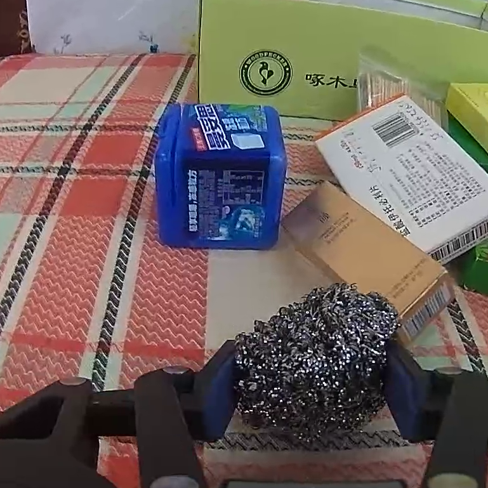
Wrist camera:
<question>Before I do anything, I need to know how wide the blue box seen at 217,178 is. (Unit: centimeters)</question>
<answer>6 centimeters.</answer>
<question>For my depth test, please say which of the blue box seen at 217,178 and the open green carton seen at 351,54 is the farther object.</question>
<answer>The open green carton.</answer>
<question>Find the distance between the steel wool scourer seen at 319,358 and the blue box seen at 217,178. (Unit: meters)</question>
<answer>0.10 meters.</answer>
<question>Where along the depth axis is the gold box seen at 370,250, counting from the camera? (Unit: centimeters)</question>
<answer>20 centimeters.</answer>
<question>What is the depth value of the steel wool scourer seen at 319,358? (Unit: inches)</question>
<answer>5 inches.</answer>
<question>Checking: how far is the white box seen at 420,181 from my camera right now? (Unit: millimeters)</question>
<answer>224 millimeters.</answer>
